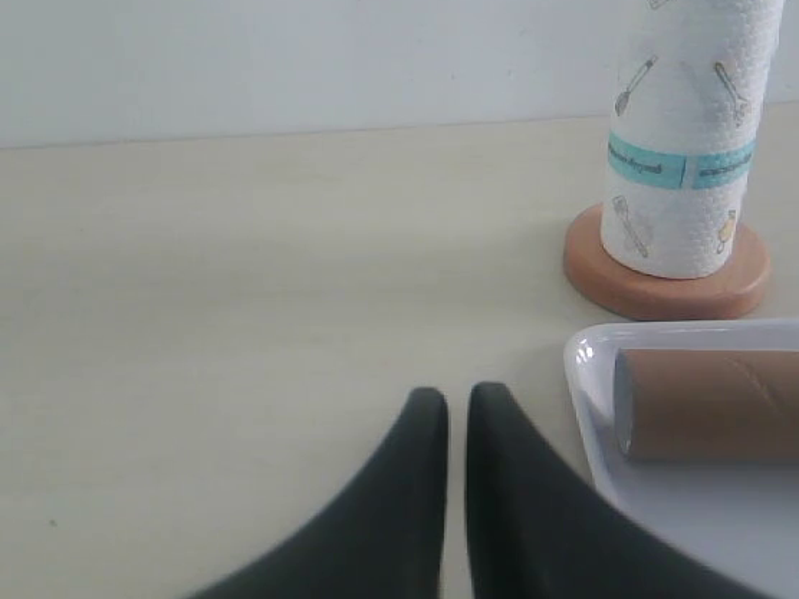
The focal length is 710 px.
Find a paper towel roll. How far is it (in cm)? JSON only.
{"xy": [700, 28], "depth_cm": 33.4}
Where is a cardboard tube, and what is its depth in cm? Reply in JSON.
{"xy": [713, 405], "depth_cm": 30.6}
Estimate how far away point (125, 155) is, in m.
0.63
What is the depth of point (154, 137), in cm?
65.4
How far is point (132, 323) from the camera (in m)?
0.43
